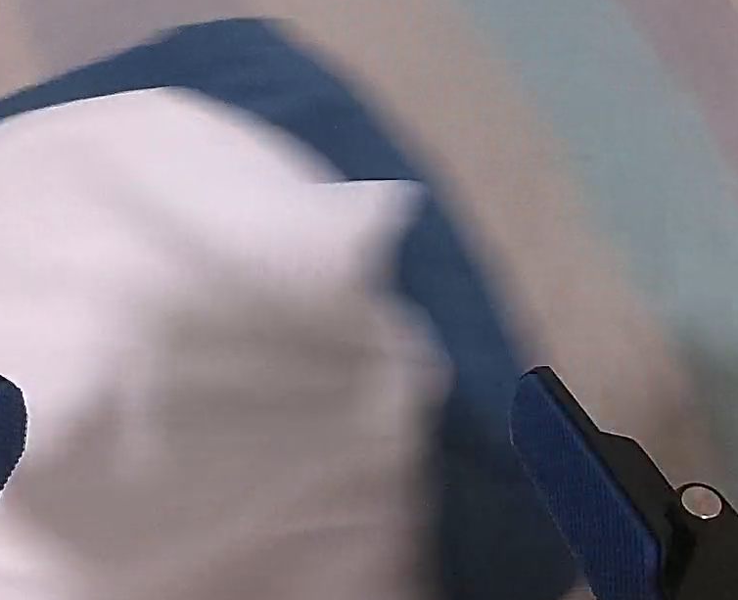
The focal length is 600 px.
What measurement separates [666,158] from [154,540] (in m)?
0.369

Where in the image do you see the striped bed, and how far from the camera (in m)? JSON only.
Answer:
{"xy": [615, 121], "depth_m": 0.363}

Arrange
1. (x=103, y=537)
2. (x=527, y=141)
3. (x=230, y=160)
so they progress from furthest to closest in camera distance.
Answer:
1. (x=527, y=141)
2. (x=230, y=160)
3. (x=103, y=537)

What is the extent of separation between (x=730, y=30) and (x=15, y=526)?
614 millimetres

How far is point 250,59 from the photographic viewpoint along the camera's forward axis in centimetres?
32.7

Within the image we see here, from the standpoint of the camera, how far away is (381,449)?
0.859 feet

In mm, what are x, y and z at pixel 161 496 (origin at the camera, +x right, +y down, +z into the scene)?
(-85, 86, 238)

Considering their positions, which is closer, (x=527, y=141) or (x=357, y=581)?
(x=357, y=581)

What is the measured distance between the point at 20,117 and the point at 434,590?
321 millimetres

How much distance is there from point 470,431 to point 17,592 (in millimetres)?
219

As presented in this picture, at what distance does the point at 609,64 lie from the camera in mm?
381

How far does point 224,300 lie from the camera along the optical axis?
0.863ft

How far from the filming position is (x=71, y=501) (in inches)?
9.11

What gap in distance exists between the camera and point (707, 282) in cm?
33.3

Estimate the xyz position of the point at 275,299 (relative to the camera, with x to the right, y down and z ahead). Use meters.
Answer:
(-0.041, 0.000, 0.266)

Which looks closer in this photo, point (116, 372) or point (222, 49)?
point (116, 372)

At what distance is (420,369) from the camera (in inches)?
10.88

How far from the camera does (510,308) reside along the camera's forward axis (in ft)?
1.003
